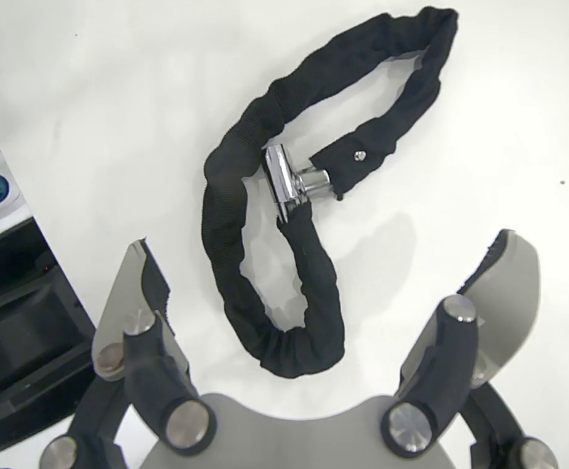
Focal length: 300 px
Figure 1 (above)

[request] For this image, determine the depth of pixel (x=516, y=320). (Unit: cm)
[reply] 7.4 centimeters.
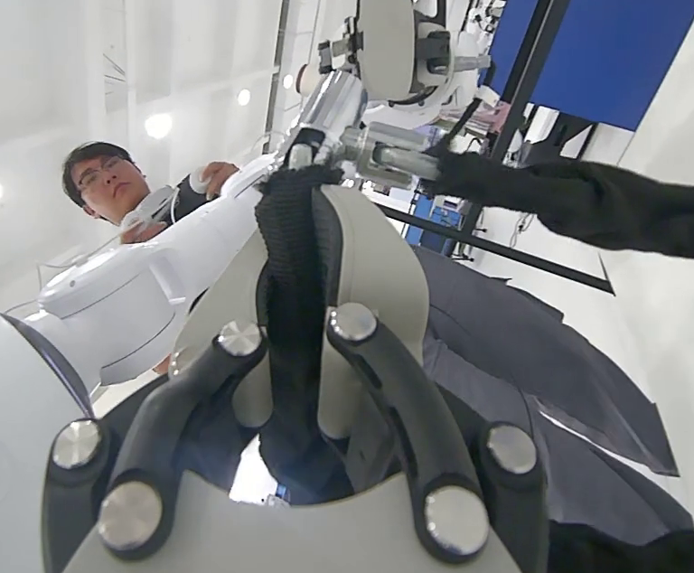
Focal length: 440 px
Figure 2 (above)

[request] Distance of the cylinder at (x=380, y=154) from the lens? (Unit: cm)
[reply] 11.8 centimeters.
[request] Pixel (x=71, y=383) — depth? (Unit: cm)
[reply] 33.6 centimeters.
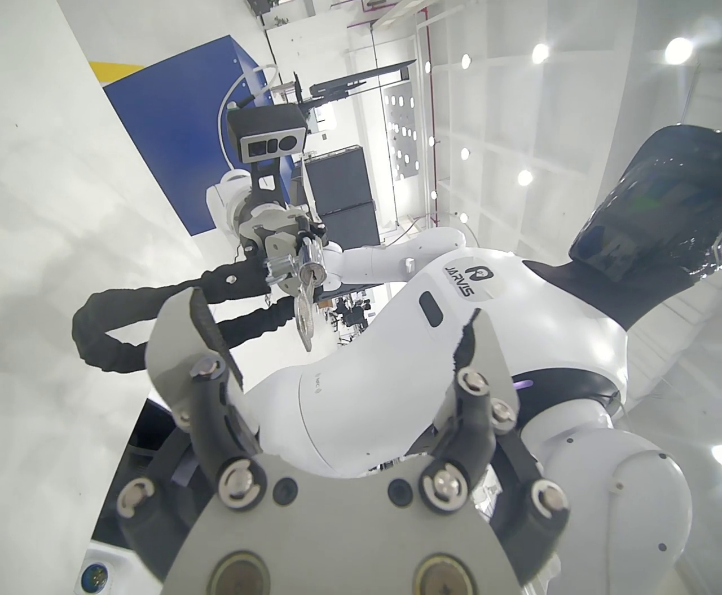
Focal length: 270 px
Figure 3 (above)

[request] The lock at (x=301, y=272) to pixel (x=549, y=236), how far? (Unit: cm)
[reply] 544.5 centimeters.
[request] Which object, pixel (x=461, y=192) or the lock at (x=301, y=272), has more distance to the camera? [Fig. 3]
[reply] Pixel (x=461, y=192).
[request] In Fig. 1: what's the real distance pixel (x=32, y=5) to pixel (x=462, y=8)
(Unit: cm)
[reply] 29.4 centimeters.
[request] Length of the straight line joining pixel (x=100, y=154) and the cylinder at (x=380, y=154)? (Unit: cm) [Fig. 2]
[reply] 131.4 centimeters.
